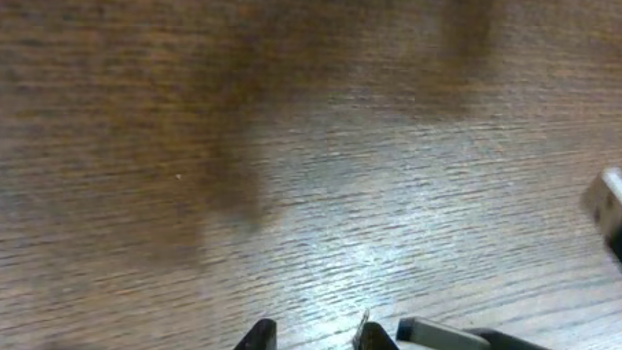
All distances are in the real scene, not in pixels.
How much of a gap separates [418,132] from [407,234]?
0.03m

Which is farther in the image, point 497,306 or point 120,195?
point 497,306

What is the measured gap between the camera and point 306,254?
11.5 cm

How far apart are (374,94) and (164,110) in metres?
0.05

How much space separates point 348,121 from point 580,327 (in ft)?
0.53

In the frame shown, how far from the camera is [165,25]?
8.2 centimetres

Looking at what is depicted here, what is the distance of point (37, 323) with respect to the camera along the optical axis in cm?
9.4

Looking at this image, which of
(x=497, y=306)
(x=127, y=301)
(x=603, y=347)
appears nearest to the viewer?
(x=127, y=301)

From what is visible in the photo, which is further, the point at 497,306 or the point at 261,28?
the point at 497,306

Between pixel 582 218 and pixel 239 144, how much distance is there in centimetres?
13.2

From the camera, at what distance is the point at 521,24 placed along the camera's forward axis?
0.368 feet

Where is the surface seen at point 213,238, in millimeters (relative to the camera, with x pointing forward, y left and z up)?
(103, 22, -14)

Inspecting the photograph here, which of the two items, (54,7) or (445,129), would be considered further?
(445,129)

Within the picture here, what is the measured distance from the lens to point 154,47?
82 millimetres

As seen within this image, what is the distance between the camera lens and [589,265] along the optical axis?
0.17 m

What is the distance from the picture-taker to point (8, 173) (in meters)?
0.08

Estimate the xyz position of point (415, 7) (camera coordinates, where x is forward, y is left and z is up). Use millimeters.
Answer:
(99, -23, 37)

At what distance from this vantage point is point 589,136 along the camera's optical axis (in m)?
0.14

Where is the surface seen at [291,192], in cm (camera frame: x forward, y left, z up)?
(10.6, 0.4, -0.4)

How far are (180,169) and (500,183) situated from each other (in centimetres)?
9.3

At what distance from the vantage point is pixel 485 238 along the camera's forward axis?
14.0 centimetres

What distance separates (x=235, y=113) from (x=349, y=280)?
59 mm

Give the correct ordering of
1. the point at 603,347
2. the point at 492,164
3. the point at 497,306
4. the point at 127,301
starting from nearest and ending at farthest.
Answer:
the point at 127,301
the point at 492,164
the point at 497,306
the point at 603,347
